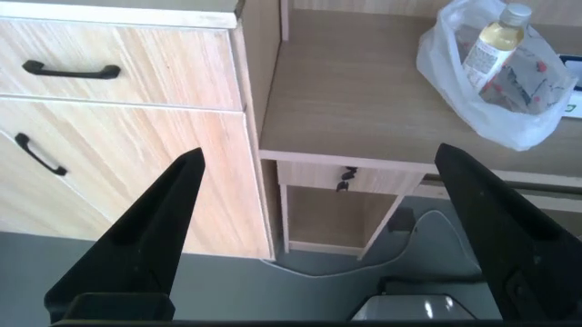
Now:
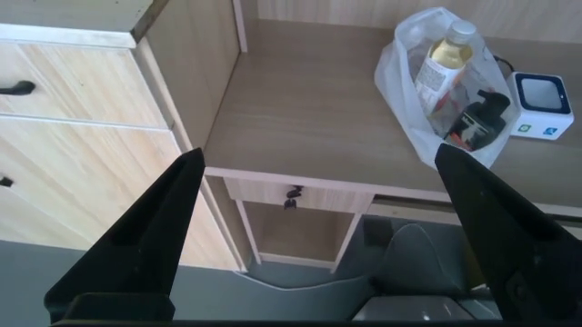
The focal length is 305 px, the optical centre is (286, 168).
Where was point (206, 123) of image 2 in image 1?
[263, 108]
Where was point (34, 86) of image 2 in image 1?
[119, 70]
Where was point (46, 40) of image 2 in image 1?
[147, 22]
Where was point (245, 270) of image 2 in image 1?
[273, 258]
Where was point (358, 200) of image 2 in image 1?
[407, 180]
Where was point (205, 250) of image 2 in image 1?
[241, 238]
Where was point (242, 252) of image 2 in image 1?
[274, 241]
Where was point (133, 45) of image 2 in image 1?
[234, 26]
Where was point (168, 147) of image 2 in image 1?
[237, 130]
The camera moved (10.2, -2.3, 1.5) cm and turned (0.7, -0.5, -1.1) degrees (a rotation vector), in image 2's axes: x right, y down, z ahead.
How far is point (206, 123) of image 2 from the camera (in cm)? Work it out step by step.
In image 1: (263, 108)
Lens distortion: small
Corrected for the turn = (263, 108) rotated by (-0.7, 0.5, 1.1) degrees = (267, 111)
Parallax in x = 267 - 206 = 61 px
Pixels from centre = 267 - 286 = -19 px
Depth = (focal length * move right - pixels from centre * move ahead) / parallax = (305 * 10.2 - (-19) * 1.5) / 61 = (3111 - (-28.5)) / 61 = 3139.5 / 61 = 51.5 cm
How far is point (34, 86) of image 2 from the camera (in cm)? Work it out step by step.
In image 1: (119, 70)
Lens distortion: small
Corrected for the turn = (119, 70) rotated by (-0.7, 0.5, 1.1) degrees = (125, 71)
Parallax in x = 125 - 34 = 91 px
Pixels from centre = 125 - 286 = -161 px
Depth = (focal length * move right - pixels from centre * move ahead) / parallax = (305 * 10.2 - (-161) * 1.5) / 91 = (3111 - (-241.5)) / 91 = 3352.5 / 91 = 36.8 cm
